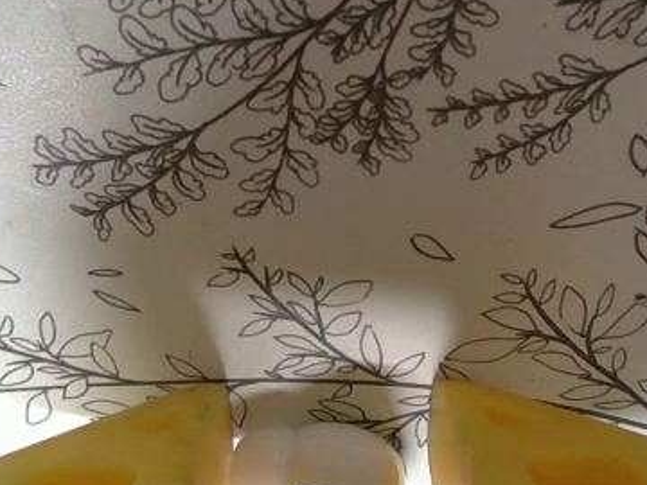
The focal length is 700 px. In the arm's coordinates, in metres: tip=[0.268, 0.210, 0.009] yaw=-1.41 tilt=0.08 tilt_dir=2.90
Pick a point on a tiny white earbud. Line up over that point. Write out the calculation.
Tiny white earbud: at (322, 482)
Spot straight below the gripper: (330, 415)
Error right in the image ~ -0.001 m
Error up in the image ~ -0.004 m
Image right, in the arm's axes = (cos(yaw), sin(yaw)) = (cos(-1.41), sin(-1.41)) = (0.160, -0.987)
Image up, in the arm's axes = (-sin(yaw), cos(yaw)) = (0.987, 0.160)
Move = error right * image right + error up * image up = -0.001 * (0.160, -0.987) + (-0.004) * (0.987, 0.160) = (-0.004, 0.000) m
Target = tip + move = (0.268, 0.210) + (-0.004, 0.000) = (0.264, 0.210) m
Length of the move = sqrt((-0.004)**2 + 0.000**2) = 0.004 m
Lined up to begin with (within 0.02 m)? 0.004 < 0.02, so yes
